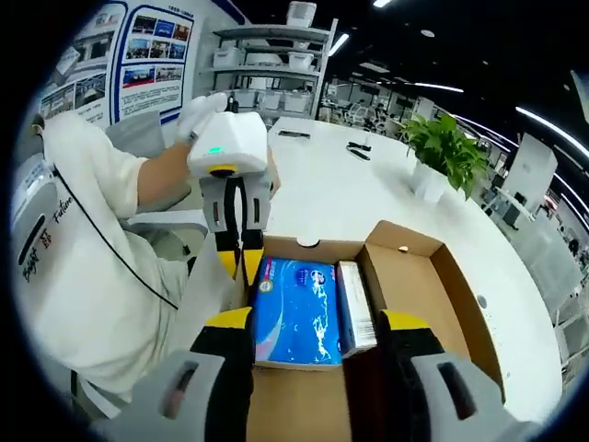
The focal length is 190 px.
Prompt: camera to the box at pixel (414, 286) distance pls
A: 0.10 m
B: 0.22 m
C: 0.05 m
Response: B

Prompt: In this picture, how far from the camera is the potted plant at pixel (446, 153)?
A: 0.30 m
B: 0.48 m
C: 0.78 m
Response: B

Prompt: Checking: how far is the white table at pixel (350, 192) from my camera right now?
A: 0.55 m
B: 0.96 m
C: 1.70 m
Response: A

Prompt: What distance is the tissue pack at pixel (299, 308) from the camera at?
A: 0.10 m
B: 0.19 m
Response: B

Prompt: Tell me how far it is between the tissue pack at pixel (299, 308) and the box at pixel (414, 286).
A: 0.15 m
B: 0.25 m
Response: A

Prompt: Measure the potted plant at pixel (446, 153) to the white table at pixel (350, 192), straight line.
A: 0.36 m
B: 0.16 m
C: 0.24 m
Response: A

Prompt: Please tell me the depth of the spot at pixel (354, 302) as seen from the camera.
A: 0.12 m
B: 0.20 m
Response: B

